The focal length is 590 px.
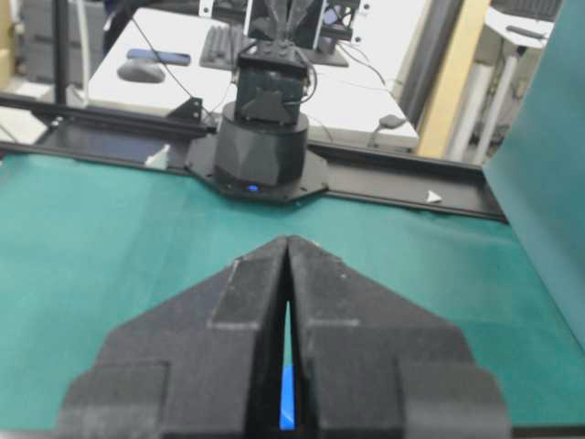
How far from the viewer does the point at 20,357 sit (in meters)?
0.461

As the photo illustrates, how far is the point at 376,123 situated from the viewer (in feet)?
3.681

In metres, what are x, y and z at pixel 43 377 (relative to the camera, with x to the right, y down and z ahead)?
(-0.184, 0.112, 0.446)

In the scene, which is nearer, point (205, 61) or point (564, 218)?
point (564, 218)

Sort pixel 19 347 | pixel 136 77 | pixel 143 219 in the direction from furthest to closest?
1. pixel 136 77
2. pixel 143 219
3. pixel 19 347

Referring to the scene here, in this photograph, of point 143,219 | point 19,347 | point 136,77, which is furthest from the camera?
point 136,77

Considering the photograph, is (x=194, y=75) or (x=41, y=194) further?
(x=194, y=75)

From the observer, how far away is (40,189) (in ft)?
2.268

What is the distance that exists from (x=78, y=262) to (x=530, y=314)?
0.467 meters

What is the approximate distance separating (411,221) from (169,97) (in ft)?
1.694

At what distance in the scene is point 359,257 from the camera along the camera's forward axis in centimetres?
67.4

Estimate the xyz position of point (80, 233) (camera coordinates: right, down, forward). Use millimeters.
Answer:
(-218, 6, 623)

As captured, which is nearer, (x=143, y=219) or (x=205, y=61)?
(x=143, y=219)

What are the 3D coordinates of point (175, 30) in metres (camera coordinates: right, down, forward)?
(-0.282, -0.490, 1.473)

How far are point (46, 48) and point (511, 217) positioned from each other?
2630 millimetres

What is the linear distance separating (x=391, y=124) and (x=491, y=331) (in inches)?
22.50

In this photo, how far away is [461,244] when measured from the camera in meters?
0.733

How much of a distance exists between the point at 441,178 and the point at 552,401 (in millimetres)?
446

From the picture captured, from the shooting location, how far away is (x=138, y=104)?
100.1cm

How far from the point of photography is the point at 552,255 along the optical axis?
638 millimetres

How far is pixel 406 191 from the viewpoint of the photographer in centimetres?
84.9

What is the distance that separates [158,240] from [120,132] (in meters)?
0.302

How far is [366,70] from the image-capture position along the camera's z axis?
4.710 ft
